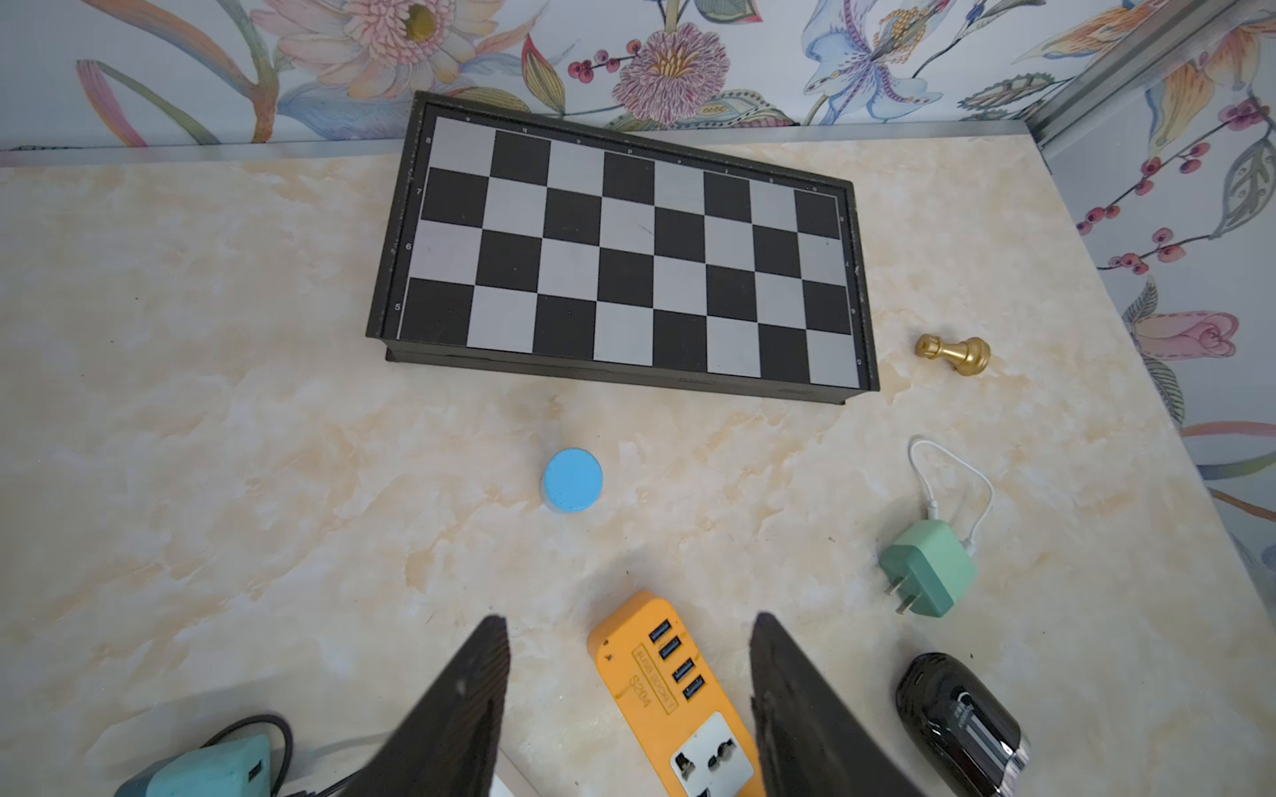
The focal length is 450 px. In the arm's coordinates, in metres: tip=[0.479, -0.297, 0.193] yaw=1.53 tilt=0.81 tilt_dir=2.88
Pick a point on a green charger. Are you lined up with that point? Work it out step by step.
Green charger: pixel (928, 562)
Where the gripper would land if lowered straight down: (563, 581)
Offset right in the picture ~ 0.230 m
Offset up in the picture ~ 0.007 m
Picture right, in the arm's axes = (cos(yaw), sin(yaw)) = (cos(1.53), sin(1.53)) = (0.041, 0.999)
Picture up, in the arm's axes = (-sin(yaw), cos(yaw)) = (-0.999, 0.041)
Move = offset right * picture right + offset up * picture up = 0.230 * (0.041, 0.999) + 0.007 * (-0.999, 0.041) = (0.002, 0.230) m
Goal = tip + move = (0.479, -0.297) + (0.002, 0.230) = (0.481, -0.067) m
Length of the move = sqrt(0.002**2 + 0.230**2) = 0.230 m
Lined up (within 0.02 m)? 0.230 >= 0.02, so no
